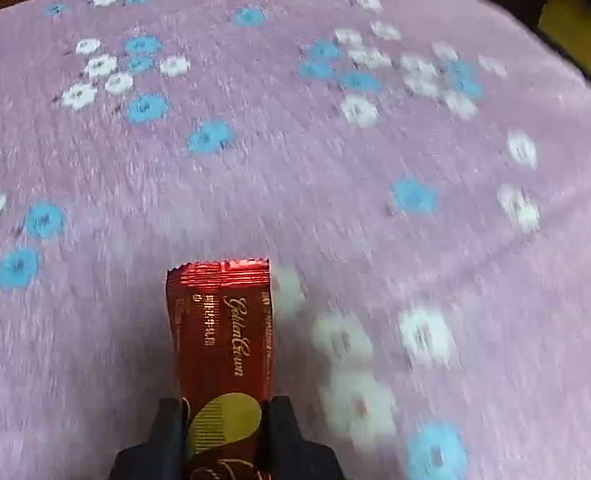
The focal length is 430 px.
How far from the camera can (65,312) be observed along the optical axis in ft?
0.460

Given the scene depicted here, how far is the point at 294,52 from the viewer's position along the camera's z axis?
0.804 feet

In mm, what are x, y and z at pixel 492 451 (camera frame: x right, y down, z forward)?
(65, 63, 115)

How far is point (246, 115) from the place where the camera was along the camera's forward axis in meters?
0.207

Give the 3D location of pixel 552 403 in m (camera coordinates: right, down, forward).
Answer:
(0.092, 0.052, 0.124)

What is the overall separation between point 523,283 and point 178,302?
0.128 meters

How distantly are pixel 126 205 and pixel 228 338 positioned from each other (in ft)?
0.272

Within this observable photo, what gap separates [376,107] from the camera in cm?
21.2

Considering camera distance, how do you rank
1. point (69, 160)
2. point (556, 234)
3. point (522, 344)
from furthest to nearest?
point (69, 160) → point (556, 234) → point (522, 344)

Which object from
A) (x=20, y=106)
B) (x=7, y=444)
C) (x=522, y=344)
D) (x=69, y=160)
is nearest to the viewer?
(x=7, y=444)

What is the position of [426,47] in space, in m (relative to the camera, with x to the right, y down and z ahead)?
(0.089, -0.127, 0.256)

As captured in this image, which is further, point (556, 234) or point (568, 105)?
point (568, 105)

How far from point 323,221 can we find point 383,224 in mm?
23

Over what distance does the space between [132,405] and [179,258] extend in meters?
0.057

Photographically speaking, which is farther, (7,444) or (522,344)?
(522,344)

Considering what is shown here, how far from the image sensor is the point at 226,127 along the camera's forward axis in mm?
201

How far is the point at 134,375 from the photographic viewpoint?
5.01 inches

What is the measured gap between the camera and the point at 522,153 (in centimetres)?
19.6

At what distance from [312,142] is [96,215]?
3.96 inches

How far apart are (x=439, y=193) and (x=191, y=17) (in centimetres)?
21.8

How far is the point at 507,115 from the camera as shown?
0.213 meters

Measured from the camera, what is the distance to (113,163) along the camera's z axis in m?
0.188
